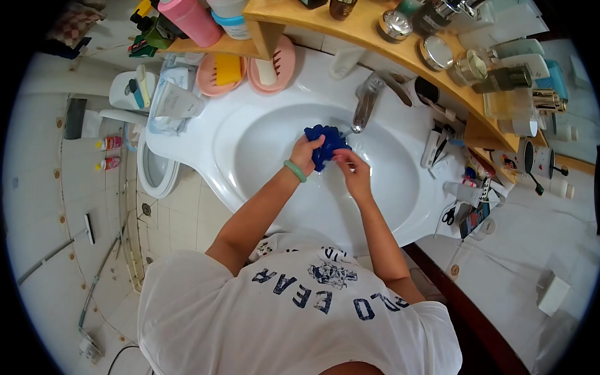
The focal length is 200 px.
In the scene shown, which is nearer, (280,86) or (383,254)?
(383,254)

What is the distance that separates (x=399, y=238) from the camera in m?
0.586

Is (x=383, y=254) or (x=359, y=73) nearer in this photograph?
(x=383, y=254)

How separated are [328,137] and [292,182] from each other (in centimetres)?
15.2

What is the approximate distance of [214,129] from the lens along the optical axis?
476mm

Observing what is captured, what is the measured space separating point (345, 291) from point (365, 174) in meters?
0.273

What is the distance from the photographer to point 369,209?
1.377 feet

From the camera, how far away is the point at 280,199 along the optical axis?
41.7 centimetres

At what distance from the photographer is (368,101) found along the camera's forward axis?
40.1 centimetres

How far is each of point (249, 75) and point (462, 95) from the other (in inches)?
17.34

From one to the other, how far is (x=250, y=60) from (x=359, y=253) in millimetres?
625

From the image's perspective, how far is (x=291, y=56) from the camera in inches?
15.51

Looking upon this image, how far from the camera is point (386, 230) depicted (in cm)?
41.4

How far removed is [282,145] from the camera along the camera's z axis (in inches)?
23.02

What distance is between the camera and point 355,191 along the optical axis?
0.429 meters

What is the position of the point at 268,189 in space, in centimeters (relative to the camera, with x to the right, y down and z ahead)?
(-6.6, 0.4, 41.5)

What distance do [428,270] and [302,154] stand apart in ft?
2.575

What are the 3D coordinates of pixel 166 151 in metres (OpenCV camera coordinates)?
(-0.395, -0.107, 0.487)

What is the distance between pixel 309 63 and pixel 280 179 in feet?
1.008

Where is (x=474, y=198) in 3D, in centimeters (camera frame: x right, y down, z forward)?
(46.6, 2.8, 37.9)
